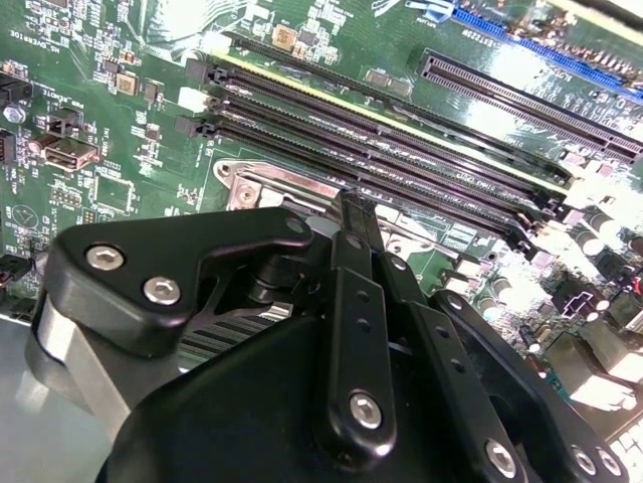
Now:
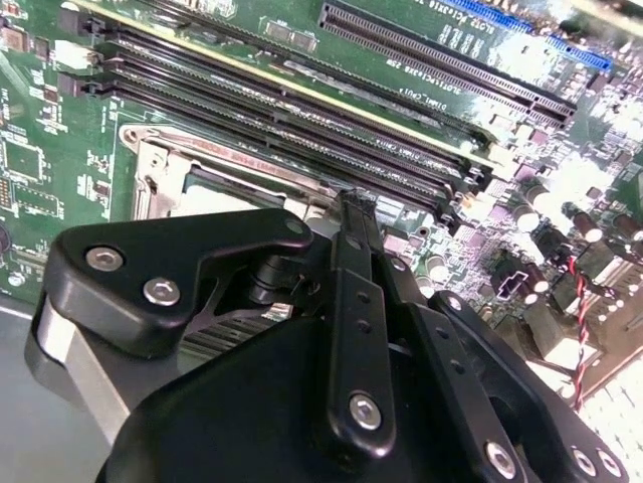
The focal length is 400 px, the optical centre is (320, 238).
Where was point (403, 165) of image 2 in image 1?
[479, 196]
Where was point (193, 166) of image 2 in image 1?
[284, 199]
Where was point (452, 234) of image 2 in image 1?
[529, 260]
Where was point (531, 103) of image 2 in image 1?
[606, 142]
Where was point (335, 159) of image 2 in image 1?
[417, 191]
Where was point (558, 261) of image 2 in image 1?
[622, 281]
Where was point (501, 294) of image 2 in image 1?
[566, 313]
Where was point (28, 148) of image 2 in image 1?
[120, 182]
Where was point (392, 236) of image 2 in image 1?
[465, 261]
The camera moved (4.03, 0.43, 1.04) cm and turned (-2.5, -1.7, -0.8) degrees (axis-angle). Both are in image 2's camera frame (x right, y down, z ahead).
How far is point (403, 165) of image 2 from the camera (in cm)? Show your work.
Match in image 1: (479, 196)
Lens distortion: small
With the camera's turn undone = (479, 196) rotated by (2.5, 1.7, 0.8) degrees = (495, 180)
Parallax in x = 495 - 403 = 92 px
Pixels from centre = 495 - 320 = 175 px
Depth = (focal length * move right - pixels from centre * move ahead) / parallax = (400 * 4.03 - 175 * 1.04) / 92 = (1612 - 182) / 92 = 1430 / 92 = 15.5 cm
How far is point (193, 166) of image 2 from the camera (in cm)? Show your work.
Match in image 1: (284, 199)
Lens distortion: small
With the camera's turn undone = (284, 199) rotated by (2.5, 1.7, 0.8) degrees = (296, 181)
Parallax in x = 296 - 193 = 103 px
Pixels from centre = 296 - 320 = -24 px
Depth = (focal length * move right - pixels from centre * move ahead) / parallax = (400 * 4.03 - (-24) * 1.04) / 103 = (1612 - (-24.96)) / 103 = 1636.96 / 103 = 15.9 cm
